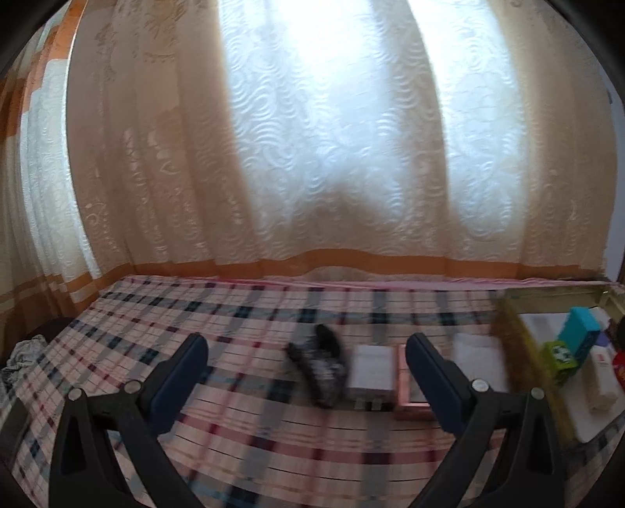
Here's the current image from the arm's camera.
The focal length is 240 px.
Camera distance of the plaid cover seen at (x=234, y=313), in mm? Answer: around 300 mm
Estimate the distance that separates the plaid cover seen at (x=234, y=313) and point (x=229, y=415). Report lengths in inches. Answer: around 6.0 in
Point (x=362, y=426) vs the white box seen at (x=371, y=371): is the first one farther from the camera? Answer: nope
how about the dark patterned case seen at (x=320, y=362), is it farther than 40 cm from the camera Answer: nope
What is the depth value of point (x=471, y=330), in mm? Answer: around 220 mm
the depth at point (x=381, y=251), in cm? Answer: around 32.8 cm
